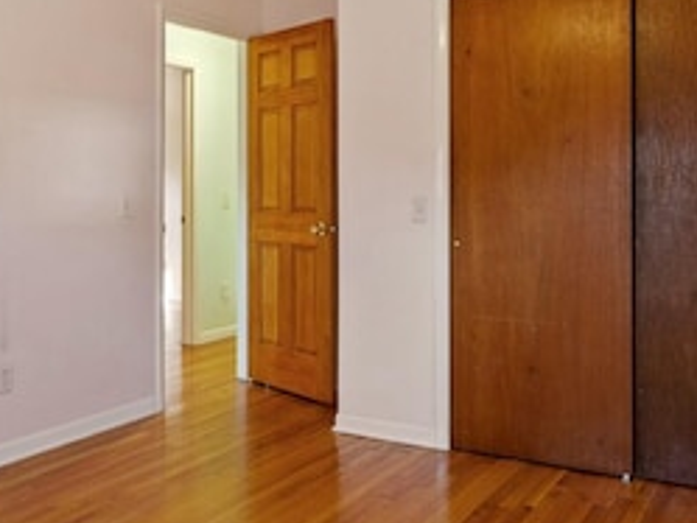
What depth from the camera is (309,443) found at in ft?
12.2

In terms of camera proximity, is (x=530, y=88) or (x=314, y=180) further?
(x=314, y=180)

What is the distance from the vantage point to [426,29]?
11.5 feet

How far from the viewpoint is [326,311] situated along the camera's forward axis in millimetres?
4302

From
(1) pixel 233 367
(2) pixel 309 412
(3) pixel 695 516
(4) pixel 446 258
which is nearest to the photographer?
(3) pixel 695 516

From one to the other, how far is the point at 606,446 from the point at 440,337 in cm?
79

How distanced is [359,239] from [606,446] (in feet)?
4.43

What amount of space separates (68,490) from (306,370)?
160 cm

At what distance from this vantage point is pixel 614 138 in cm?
319

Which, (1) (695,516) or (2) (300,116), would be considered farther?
(2) (300,116)

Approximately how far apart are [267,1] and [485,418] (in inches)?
110

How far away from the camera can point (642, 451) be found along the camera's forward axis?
3.30 metres

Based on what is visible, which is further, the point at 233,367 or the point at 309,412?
the point at 233,367

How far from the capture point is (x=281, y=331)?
182 inches

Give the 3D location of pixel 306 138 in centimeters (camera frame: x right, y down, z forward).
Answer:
(-24, -69, 433)

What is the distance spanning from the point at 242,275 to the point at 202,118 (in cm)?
161

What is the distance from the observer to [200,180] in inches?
229

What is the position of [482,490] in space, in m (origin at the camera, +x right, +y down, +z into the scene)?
(0.50, 0.85, 3.16)

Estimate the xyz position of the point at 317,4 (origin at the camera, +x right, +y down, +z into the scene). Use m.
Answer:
(-0.19, -1.53, 4.58)

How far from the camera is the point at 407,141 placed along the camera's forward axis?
11.8 ft

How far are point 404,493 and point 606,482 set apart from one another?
2.66ft

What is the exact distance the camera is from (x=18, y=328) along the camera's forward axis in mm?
3399

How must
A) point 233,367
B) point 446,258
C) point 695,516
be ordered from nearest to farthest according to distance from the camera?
point 695,516 → point 446,258 → point 233,367
